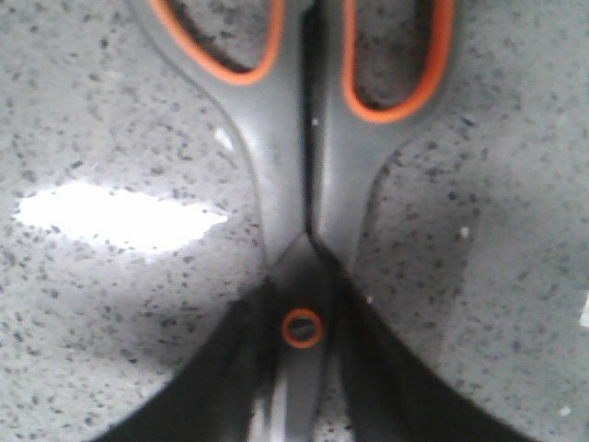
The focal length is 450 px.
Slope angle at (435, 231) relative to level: 0 degrees
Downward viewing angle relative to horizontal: 77 degrees
